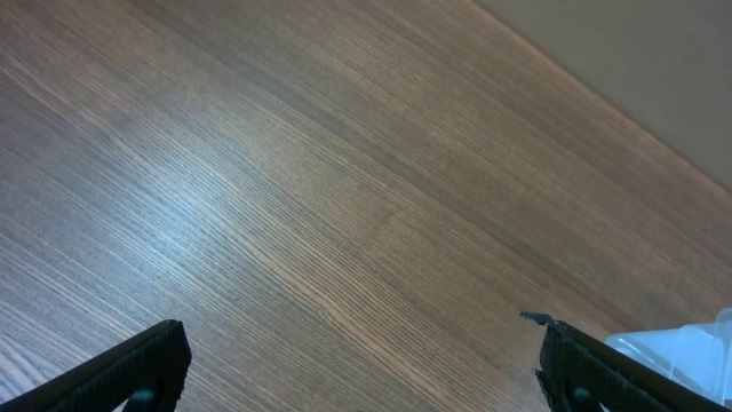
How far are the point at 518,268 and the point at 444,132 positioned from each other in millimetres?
138

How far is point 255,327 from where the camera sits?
0.25 m

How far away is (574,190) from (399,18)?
247mm

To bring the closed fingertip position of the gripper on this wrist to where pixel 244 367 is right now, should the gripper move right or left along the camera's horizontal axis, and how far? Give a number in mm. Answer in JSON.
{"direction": "left", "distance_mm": 79}

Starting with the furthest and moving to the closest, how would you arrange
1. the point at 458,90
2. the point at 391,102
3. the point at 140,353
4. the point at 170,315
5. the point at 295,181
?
the point at 458,90 → the point at 391,102 → the point at 295,181 → the point at 170,315 → the point at 140,353

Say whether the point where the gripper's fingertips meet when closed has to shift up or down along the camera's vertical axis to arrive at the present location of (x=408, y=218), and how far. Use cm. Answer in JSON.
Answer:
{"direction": "up", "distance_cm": 2.5}

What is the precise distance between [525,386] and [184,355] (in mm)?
270

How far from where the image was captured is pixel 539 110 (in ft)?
1.27

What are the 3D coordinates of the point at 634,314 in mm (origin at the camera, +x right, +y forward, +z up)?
(239, 329, -96)

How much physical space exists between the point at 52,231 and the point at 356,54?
0.28 m

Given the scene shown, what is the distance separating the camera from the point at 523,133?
0.37 m

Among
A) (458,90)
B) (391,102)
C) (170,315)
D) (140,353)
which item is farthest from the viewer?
(458,90)

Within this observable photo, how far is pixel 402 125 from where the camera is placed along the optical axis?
0.34 meters

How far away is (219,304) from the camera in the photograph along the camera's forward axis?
249 millimetres

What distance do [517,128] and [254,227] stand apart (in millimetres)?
270

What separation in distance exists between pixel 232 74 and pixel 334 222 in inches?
6.03

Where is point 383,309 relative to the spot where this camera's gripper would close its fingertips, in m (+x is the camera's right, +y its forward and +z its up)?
(0.013, 0.180, -0.042)

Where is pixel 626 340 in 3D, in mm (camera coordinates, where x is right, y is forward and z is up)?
(217, 308, -112)

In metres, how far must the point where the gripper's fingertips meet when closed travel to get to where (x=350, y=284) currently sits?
0.18

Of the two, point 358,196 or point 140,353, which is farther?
point 358,196

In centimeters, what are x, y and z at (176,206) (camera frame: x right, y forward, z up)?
(-13.6, 26.4, 0.0)

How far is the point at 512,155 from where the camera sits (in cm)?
35.7

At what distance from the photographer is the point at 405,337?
0.892ft

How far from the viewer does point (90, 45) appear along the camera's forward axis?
0.29m

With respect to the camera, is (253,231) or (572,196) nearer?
(253,231)

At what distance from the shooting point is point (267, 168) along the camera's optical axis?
0.953 feet

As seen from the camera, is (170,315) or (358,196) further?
(358,196)
